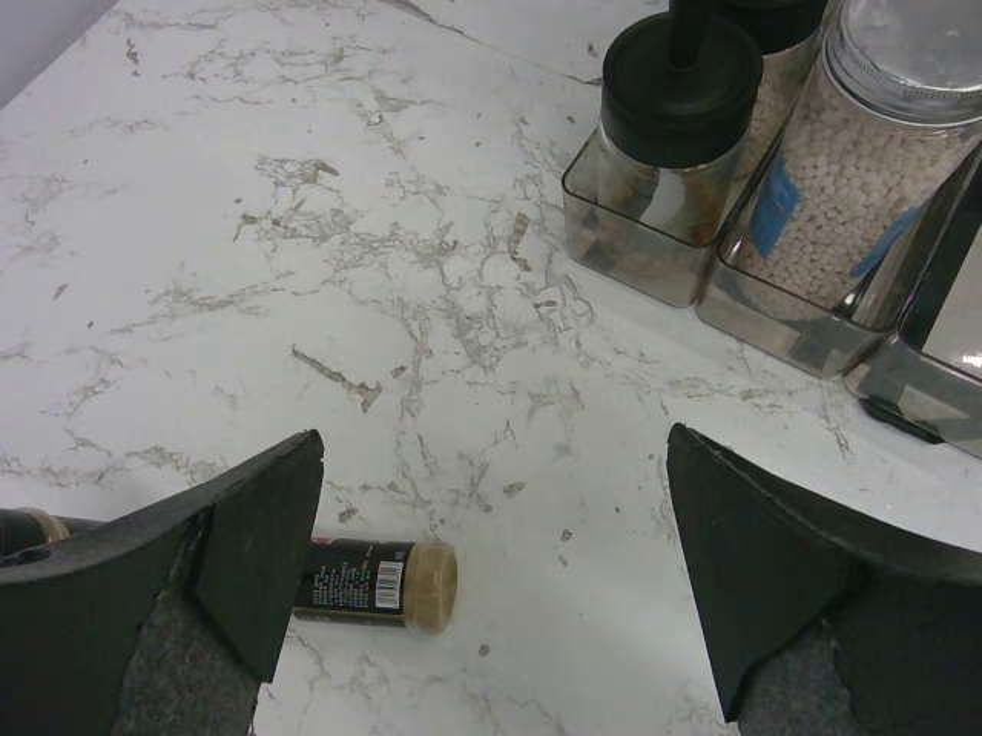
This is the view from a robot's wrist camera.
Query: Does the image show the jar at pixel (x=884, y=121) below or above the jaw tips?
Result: Above.
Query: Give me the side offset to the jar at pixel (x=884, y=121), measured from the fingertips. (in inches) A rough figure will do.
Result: 5 in right.
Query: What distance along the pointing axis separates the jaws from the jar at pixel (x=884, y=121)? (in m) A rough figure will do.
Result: Approx. 0.10 m.
